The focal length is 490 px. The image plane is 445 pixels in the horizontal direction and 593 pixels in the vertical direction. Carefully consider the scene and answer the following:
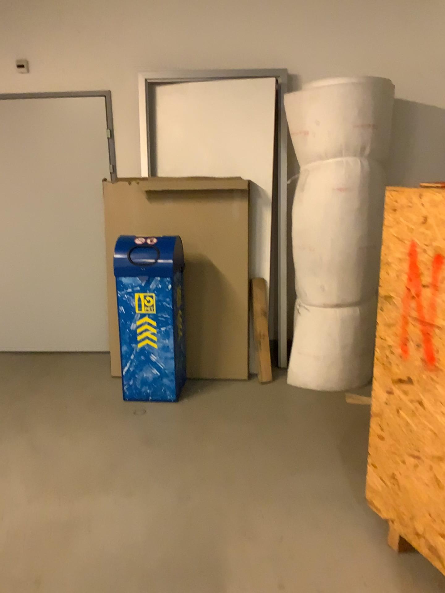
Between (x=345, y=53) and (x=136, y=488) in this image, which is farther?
(x=345, y=53)

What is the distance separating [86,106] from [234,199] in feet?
4.43

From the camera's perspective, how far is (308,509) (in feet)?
7.23

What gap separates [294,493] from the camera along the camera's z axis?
2.32 m

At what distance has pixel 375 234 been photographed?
3.25 metres

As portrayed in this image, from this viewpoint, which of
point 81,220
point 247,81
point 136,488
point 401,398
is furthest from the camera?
point 81,220

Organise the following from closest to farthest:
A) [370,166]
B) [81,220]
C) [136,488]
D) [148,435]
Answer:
1. [136,488]
2. [148,435]
3. [370,166]
4. [81,220]

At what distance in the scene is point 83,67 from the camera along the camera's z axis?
11.8 feet

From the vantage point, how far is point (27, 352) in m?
4.16

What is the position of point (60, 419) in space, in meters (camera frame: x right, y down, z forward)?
(-0.99, 0.79, 3.04)

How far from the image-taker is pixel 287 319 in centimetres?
350

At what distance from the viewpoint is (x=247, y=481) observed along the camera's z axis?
2416mm

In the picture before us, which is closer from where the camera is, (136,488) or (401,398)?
(401,398)

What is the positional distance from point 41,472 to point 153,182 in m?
1.94

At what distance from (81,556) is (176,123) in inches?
110

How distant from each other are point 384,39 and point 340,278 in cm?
174

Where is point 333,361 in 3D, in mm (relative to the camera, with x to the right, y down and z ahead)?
(758, 483, 3340)

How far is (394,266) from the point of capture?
1802 mm

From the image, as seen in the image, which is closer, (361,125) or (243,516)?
(243,516)

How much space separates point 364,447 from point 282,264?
1368 mm

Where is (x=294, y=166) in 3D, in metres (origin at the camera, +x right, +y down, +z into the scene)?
(0.49, -0.83, 3.33)

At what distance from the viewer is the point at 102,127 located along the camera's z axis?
369 centimetres

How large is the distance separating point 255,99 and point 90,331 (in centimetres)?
222
